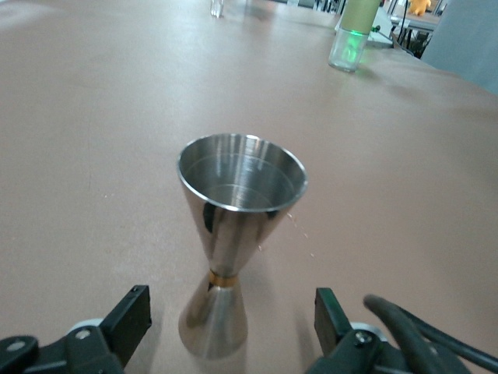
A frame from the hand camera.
The lateral and vertical move bringing the gripper in line with the jigger is 1 centimetre right and 7 centimetres up.
